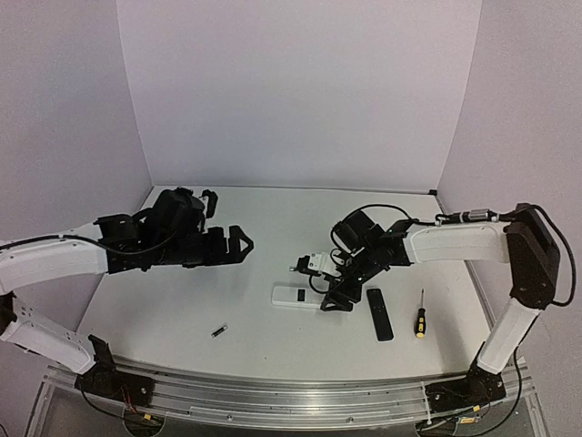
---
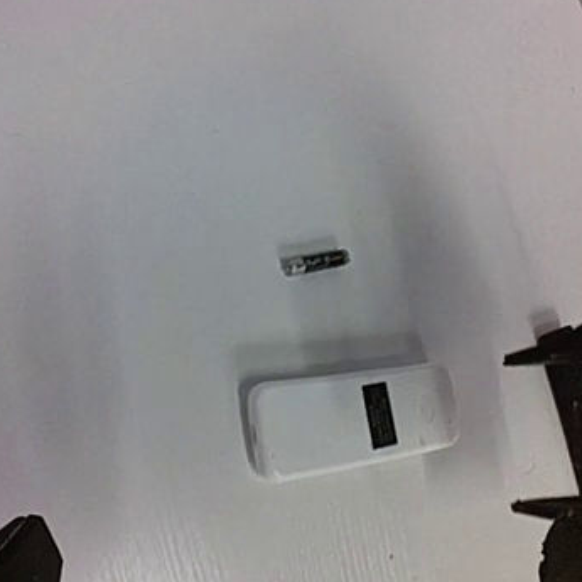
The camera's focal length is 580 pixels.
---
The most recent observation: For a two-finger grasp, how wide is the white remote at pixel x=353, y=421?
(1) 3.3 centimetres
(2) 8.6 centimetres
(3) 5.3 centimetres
(3)

